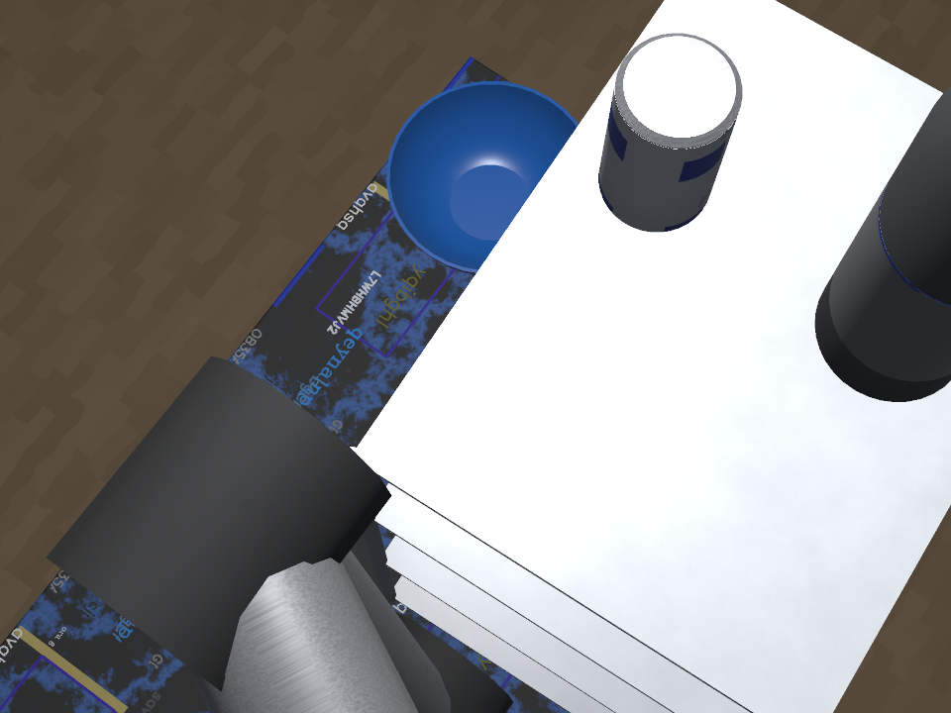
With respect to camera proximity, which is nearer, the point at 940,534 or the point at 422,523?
the point at 422,523

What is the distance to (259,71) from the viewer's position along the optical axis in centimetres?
245.4

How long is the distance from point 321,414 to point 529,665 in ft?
0.904

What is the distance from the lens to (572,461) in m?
0.908

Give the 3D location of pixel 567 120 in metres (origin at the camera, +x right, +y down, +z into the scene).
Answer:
(0.079, -0.204, 1.419)

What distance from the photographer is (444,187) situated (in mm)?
1455

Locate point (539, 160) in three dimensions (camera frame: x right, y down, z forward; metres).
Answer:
(0.057, -0.174, 1.456)

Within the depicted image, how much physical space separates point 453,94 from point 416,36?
3.542 ft

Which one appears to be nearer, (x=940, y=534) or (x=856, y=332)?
(x=856, y=332)

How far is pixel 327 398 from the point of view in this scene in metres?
1.401

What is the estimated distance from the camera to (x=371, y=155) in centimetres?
241.2

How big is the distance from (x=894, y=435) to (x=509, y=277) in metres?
0.233

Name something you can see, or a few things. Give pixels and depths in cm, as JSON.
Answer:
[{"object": "bowl", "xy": [472, 166], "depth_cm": 146.3}]

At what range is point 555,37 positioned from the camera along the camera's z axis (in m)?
2.473

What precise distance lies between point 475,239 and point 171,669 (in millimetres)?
448

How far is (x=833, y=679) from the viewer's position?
0.872 meters

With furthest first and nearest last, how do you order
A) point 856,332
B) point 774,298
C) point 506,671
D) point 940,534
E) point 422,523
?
point 940,534
point 506,671
point 422,523
point 774,298
point 856,332

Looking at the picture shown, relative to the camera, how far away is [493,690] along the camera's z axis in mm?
1104
